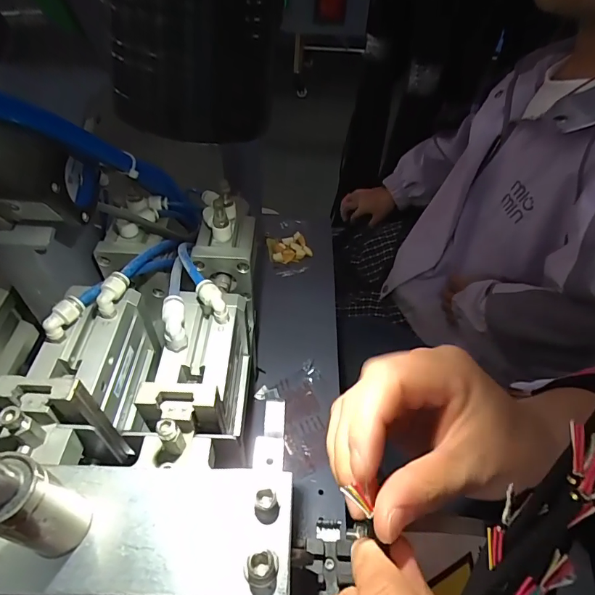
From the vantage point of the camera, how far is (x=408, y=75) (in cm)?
60.9

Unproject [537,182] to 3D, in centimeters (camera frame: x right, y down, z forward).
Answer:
(26.3, -12.6, 45.1)

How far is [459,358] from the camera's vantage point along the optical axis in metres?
0.175

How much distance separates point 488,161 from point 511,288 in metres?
0.169

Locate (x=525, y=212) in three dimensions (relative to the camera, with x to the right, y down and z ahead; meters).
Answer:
(0.267, -0.099, 0.480)

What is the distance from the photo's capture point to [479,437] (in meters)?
0.169

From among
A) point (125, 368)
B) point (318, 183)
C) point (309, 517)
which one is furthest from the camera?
point (318, 183)

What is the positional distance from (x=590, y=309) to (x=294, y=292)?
11.72 inches

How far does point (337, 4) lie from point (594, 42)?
29.9 centimetres

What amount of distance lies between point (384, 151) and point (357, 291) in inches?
11.00

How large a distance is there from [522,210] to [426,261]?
16.8 centimetres

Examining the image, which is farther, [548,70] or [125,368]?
[548,70]

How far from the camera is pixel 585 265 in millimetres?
375

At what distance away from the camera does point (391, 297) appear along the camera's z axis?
683mm

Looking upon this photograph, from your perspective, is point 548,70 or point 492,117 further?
point 492,117

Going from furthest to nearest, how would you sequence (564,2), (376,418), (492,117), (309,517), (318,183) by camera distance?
1. (318,183)
2. (492,117)
3. (564,2)
4. (309,517)
5. (376,418)

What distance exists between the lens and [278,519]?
0.143 meters

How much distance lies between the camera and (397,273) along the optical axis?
0.665m

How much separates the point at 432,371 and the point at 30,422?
18.6 cm

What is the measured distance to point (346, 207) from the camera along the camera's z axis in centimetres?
78.1

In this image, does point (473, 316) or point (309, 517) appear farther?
point (473, 316)

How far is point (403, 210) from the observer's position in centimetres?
73.0

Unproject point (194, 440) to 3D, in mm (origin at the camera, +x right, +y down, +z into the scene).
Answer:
(-52, 72, 208)
